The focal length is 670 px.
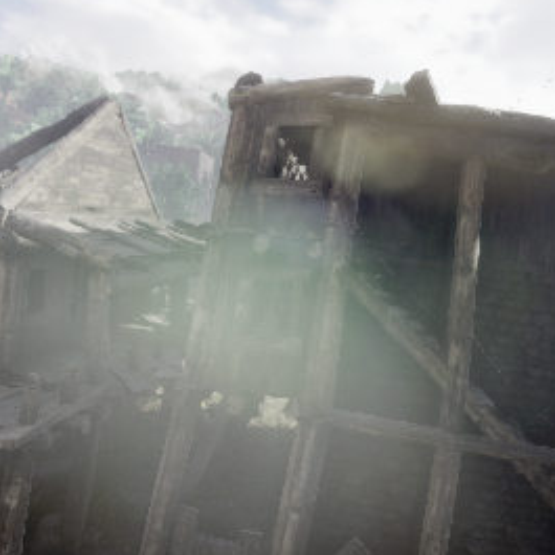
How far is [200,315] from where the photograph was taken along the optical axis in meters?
12.3

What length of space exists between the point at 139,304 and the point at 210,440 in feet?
30.4

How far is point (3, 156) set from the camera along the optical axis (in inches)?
679

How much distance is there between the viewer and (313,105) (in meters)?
12.1

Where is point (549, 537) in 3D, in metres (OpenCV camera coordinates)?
(5.29, 4.93, 13.31)

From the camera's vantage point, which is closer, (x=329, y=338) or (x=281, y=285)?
(x=329, y=338)

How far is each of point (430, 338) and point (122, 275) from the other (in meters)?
6.54

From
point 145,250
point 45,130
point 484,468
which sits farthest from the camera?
point 45,130

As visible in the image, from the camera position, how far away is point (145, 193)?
21011mm

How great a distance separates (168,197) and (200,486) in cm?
3869

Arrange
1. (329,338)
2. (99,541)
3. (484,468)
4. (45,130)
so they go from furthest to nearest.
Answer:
1. (45,130)
2. (99,541)
3. (484,468)
4. (329,338)

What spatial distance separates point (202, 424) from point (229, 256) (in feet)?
11.3

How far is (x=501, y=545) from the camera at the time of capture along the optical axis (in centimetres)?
1347

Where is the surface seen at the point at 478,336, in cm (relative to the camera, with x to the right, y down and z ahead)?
(410, 113, 1354)

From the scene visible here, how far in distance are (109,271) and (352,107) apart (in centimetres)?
588

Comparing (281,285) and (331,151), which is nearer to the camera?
(331,151)

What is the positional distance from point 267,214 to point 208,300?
185 cm

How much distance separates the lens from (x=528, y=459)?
1123 cm

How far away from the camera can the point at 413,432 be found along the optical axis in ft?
37.8

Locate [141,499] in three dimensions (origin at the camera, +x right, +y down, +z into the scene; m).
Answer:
(-2.83, 4.61, 15.37)

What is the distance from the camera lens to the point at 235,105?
1231cm

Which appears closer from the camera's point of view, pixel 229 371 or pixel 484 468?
pixel 229 371

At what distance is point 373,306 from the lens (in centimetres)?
1176
